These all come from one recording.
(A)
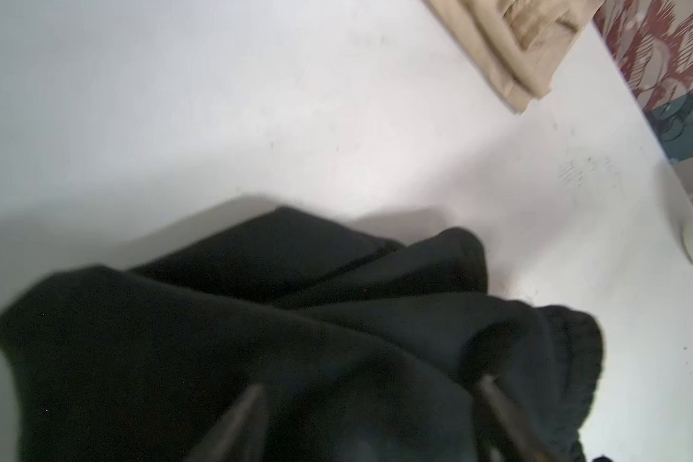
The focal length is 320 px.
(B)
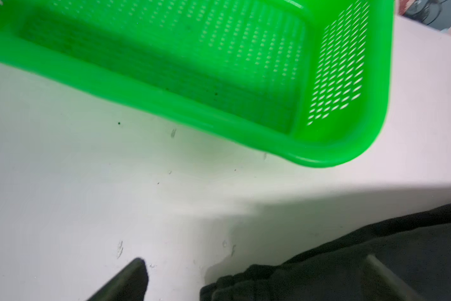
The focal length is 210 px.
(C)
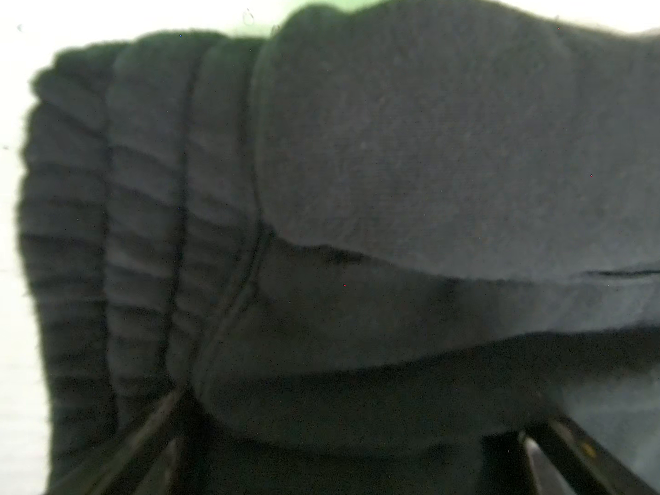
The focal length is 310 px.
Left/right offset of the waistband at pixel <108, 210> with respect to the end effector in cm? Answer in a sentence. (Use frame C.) The side-to-side move that centers the gripper on the waistband at pixel <108, 210> is 6.4 cm left.
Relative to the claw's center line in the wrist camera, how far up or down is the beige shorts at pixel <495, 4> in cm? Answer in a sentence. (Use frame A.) The gripper's vertical error to the beige shorts at pixel <495, 4>, expressed in its own frame, is 12.0 cm up.
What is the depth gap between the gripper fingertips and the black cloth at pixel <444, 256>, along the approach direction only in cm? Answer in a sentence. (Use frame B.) The forward offset of the black cloth at pixel <444, 256> from the gripper's fingertips along the tool axis is 6.2 cm.
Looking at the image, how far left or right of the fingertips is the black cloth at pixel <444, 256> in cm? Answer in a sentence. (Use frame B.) Laterally, the black cloth at pixel <444, 256> lies away from the gripper tips by 16.7 cm right.
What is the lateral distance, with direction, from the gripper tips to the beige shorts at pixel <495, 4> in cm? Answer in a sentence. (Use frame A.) The TCP must translate sideways to align with the beige shorts at pixel <495, 4>, by 12.7 cm right.
